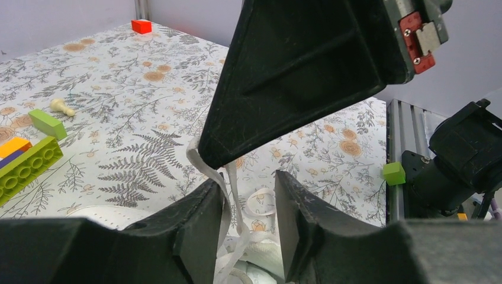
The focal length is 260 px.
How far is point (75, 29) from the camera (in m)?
0.583
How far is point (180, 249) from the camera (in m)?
0.064
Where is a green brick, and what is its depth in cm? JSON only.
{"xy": [47, 124], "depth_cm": 33.8}
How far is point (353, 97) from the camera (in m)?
0.099
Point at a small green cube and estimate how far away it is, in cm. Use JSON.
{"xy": [394, 174], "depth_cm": 39.1}
